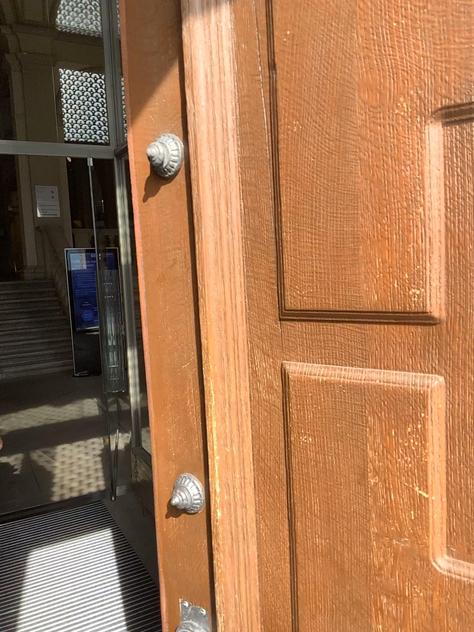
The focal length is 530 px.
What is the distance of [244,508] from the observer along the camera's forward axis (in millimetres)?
777

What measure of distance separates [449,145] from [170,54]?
1.35 feet

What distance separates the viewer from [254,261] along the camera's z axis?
715 mm

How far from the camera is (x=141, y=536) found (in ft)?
9.82

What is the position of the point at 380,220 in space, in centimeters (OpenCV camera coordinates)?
(16, -10, 60)

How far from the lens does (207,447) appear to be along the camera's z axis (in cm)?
78

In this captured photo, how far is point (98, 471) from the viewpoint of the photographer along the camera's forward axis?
3.97 meters

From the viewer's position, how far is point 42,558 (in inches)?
112

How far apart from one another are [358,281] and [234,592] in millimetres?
510

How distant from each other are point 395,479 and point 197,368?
0.31 m

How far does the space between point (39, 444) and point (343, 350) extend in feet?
14.9

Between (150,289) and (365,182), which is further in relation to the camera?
(150,289)

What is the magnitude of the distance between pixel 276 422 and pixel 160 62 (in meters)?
0.55

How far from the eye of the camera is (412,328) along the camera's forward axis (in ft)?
2.00

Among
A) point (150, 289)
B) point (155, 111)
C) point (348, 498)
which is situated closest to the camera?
point (348, 498)

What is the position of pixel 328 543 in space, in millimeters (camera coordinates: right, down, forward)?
(121, 307, 689)

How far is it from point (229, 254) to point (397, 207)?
24 cm

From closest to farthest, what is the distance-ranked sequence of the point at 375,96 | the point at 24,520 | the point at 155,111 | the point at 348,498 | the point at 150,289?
the point at 375,96 < the point at 348,498 < the point at 155,111 < the point at 150,289 < the point at 24,520

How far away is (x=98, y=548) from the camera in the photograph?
114 inches

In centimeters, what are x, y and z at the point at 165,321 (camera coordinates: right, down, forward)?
(-11, 2, 82)

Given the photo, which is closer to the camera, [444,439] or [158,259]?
[444,439]

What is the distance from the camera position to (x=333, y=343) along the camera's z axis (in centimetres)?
67
